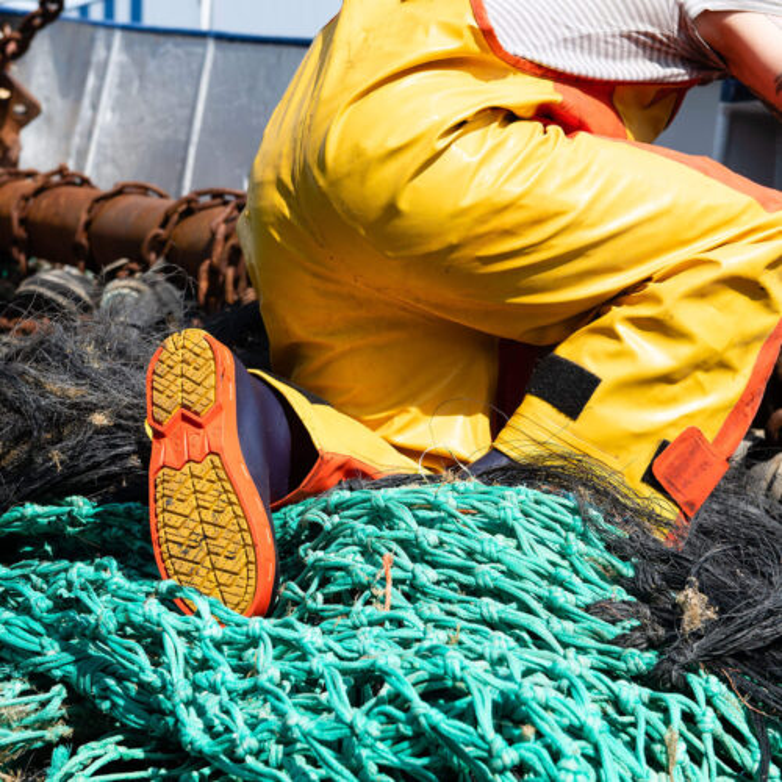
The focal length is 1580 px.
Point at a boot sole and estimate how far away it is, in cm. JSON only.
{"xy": [204, 479], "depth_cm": 161.8}
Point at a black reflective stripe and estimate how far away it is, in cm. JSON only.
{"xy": [563, 385], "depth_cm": 174.6}
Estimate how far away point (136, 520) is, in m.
1.794
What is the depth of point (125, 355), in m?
2.143
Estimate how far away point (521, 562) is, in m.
1.556
